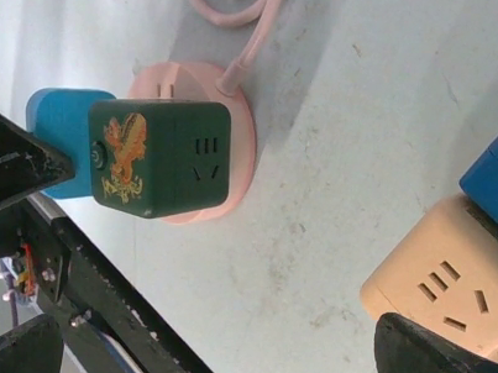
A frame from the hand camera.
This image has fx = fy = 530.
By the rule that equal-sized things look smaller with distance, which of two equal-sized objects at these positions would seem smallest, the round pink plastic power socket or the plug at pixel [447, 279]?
The round pink plastic power socket

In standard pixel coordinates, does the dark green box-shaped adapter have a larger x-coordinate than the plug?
No

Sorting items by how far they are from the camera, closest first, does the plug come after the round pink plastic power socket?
No

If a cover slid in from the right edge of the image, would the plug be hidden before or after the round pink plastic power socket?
Before

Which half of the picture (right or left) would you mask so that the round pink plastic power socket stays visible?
Right

